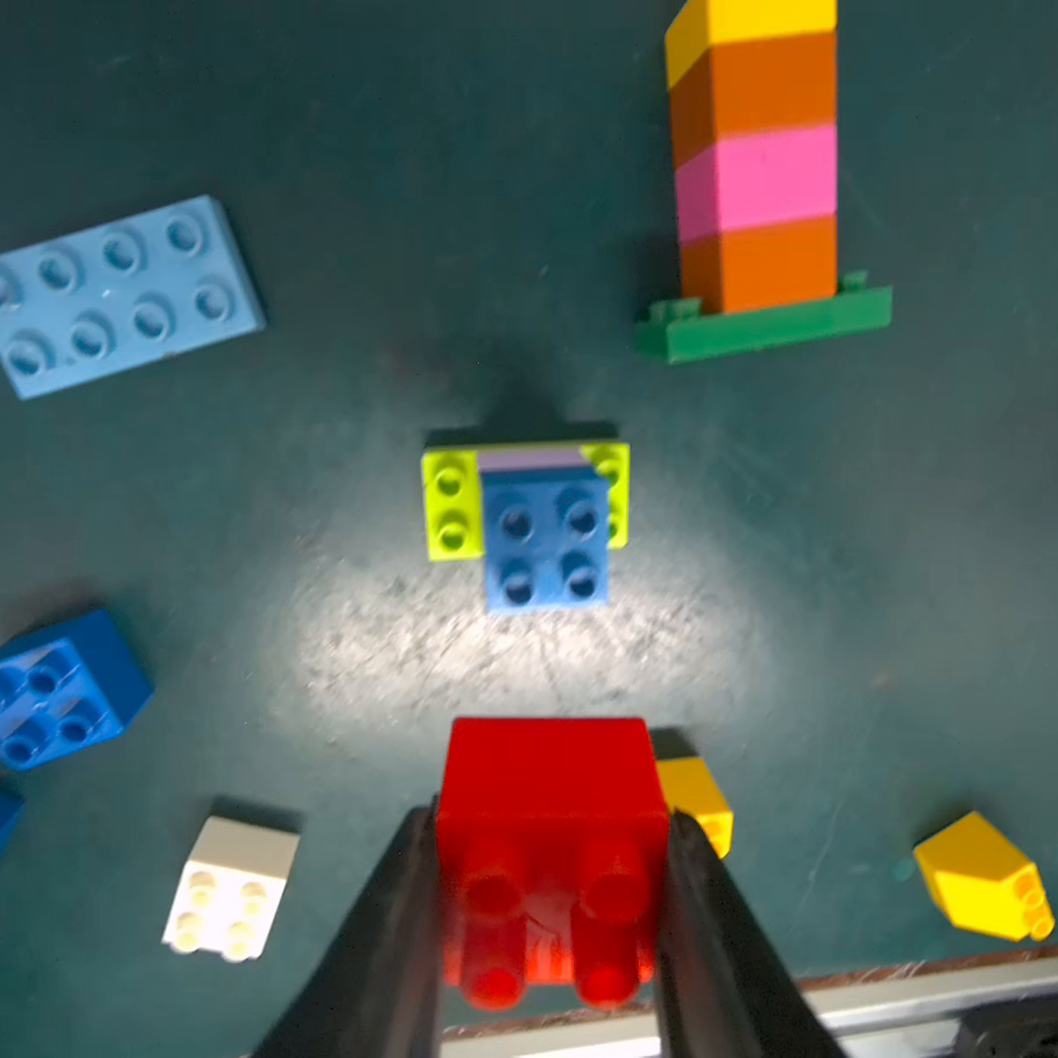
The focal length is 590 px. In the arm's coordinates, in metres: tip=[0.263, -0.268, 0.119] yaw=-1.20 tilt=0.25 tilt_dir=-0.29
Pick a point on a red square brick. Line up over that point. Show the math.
Red square brick: at (545, 779)
Where the gripper would land: (554, 849)
Error right in the picture ≈ -0.002 m
Error up in the picture ≈ 0.021 m
Picture right, in the arm's axes = (cos(yaw), sin(yaw)) = (cos(-1.20), sin(-1.20)) = (0.362, -0.932)
Picture up, in the arm's axes = (-sin(yaw), cos(yaw)) = (0.932, 0.362)
Move = error right · picture right + error up · picture up = -0.002 · (0.362, -0.932) + 0.021 · (0.932, 0.362) = (0.019, 0.009) m
Goal = tip + move = (0.263, -0.268) + (0.019, 0.009) = (0.282, -0.259) m
Length of the move = √(0.019² + 0.009²) = 0.021 m
Lined up already (within 0.02 m)? 0.021 ≥ 0.02, so no
